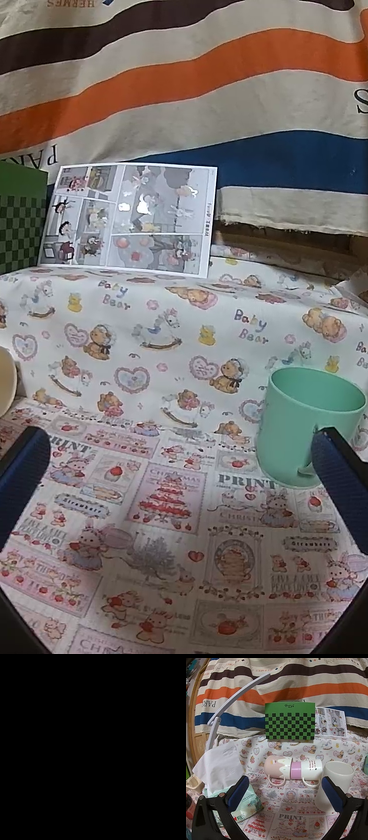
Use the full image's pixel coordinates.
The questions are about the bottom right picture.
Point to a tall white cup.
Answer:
(335, 784)

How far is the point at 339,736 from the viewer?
350 mm

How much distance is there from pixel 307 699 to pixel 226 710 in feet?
1.332

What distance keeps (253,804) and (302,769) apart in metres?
0.180

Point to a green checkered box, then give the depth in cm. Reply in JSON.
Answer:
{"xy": [290, 720], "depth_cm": 27.4}

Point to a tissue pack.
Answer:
(243, 800)

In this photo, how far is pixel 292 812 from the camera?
0.160 m

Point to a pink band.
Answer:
[295,770]

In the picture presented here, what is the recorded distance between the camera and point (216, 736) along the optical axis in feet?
1.214

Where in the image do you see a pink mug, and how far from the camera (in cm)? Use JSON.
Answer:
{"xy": [277, 768], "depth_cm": 27.1}

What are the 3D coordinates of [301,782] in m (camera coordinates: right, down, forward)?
(0.084, 0.116, 0.278)

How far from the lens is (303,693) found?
357mm

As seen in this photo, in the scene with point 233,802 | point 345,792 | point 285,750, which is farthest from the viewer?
point 285,750

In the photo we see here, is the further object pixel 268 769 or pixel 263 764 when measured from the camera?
pixel 263 764

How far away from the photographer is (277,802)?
197mm

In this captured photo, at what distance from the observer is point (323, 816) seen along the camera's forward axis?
0.130 m

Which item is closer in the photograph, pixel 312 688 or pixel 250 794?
pixel 250 794

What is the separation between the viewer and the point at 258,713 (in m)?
0.363

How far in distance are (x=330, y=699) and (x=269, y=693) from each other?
322 millimetres

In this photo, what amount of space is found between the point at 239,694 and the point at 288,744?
0.235m

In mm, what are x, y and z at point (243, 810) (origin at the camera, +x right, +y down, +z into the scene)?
(-71, 122, 131)

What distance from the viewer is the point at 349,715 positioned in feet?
1.048
